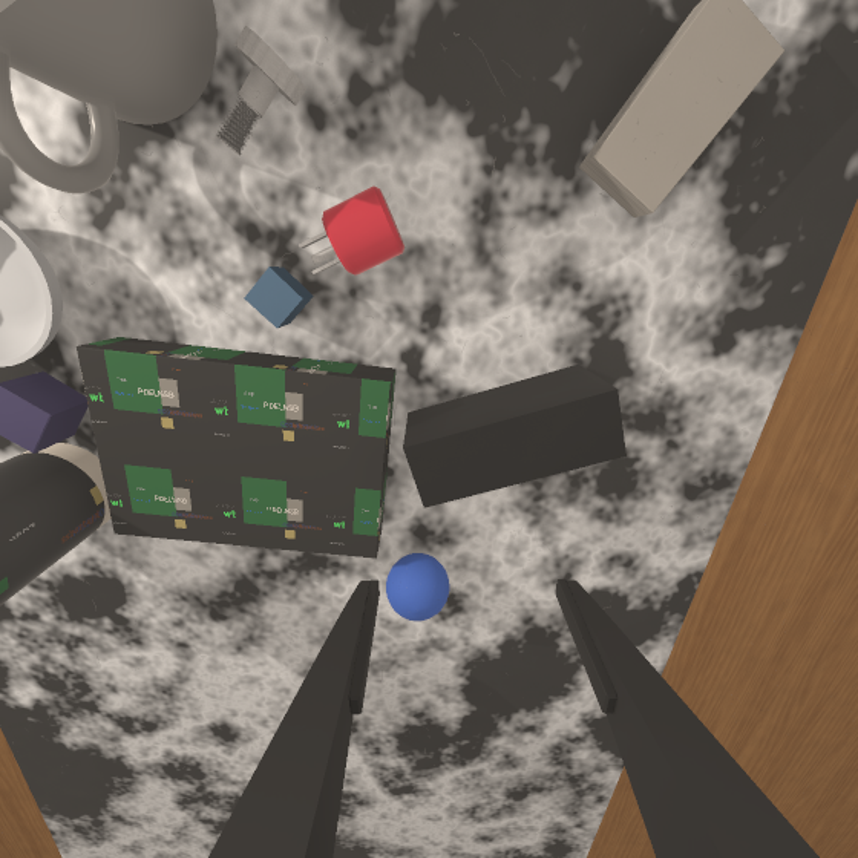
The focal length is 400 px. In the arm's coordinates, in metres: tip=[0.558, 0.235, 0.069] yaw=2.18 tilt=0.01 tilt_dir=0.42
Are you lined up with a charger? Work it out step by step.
Charger: at (359, 233)
Where the gripper would land: (449, 437)
Gap right in the picture ≈ -0.041 m
Gap up in the picture ≈ 0.091 m
Picture right, in the arm's axes = (cos(yaw), sin(yaw)) = (cos(2.18), sin(2.18)) = (-0.572, 0.820)
Picture up, in the arm's axes = (-sin(yaw), cos(yaw)) = (-0.820, -0.572)
Move = gap right × picture right + gap up × picture up = -0.041 × (-0.572, 0.820) + 0.091 × (-0.820, -0.572) = (-0.051, -0.086) m
Goal = tip + move = (0.558, 0.235) + (-0.051, -0.086) = (0.507, 0.149) m
Length of the move = √((-0.051)² + (-0.086)²) = 0.100 m
Lined up (within 0.02 m)? 0.100 ≥ 0.02, so no
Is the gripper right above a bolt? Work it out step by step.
Bolt: at (258, 89)
Where the gripper would land: (449, 437)
Gap right in the picture ≈ -0.083 m
Gap up in the picture ≈ 0.150 m
Picture right, in the arm's axes = (cos(yaw), sin(yaw)) = (cos(2.18), sin(2.18)) = (-0.572, 0.820)
Picture up, in the arm's axes = (-sin(yaw), cos(yaw)) = (-0.820, -0.572)
Move = gap right × picture right + gap up × picture up = -0.083 × (-0.572, 0.820) + 0.150 × (-0.820, -0.572) = (-0.076, -0.154) m
Goal = tip + move = (0.558, 0.235) + (-0.076, -0.154) = (0.482, 0.081) m
Length of the move = √((-0.076)² + (-0.154)²) = 0.172 m
Lined up (within 0.02 m)? 0.172 ≥ 0.02, so no
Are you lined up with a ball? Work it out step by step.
Ball: at (417, 587)
Where the gripper would land: (449, 437)
Gap right in the picture ≈ -0.019 m
Gap up in the picture ≈ -0.109 m
Picture right, in the arm's axes = (cos(yaw), sin(yaw)) = (cos(2.18), sin(2.18)) = (-0.572, 0.820)
Picture up, in the arm's axes = (-sin(yaw), cos(yaw)) = (-0.820, -0.572)
Move = gap right × picture right + gap up × picture up = -0.019 × (-0.572, 0.820) + (-0.109) × (-0.820, -0.572) = (0.100, 0.047) m
Goal = tip + move = (0.558, 0.235) + (0.100, 0.047) = (0.658, 0.282) m
Length of the move = √(0.100² + 0.047²) = 0.110 m
Lined up (within 0.02 m)? 0.110 ≥ 0.02, so no
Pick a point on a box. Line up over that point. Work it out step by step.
Box: at (241, 445)
Where the gripper would land: (449, 437)
Gap right in the picture ≈ -0.114 m
Gap up in the picture ≈ -0.013 m
Picture right, in the arm's axes = (cos(yaw), sin(yaw)) = (cos(2.18), sin(2.18)) = (-0.572, 0.820)
Picture up, in the arm's axes = (-sin(yaw), cos(yaw)) = (-0.820, -0.572)
Move = gap right × picture right + gap up × picture up = -0.114 × (-0.572, 0.820) + (-0.013) × (-0.820, -0.572) = (0.076, -0.086) m
Goal = tip + move = (0.558, 0.235) + (0.076, -0.086) = (0.634, 0.149) m
Length of the move = √(0.076² + (-0.086)²) = 0.115 m
Lined up already (within 0.02 m)? 0.115 ≥ 0.02, so no
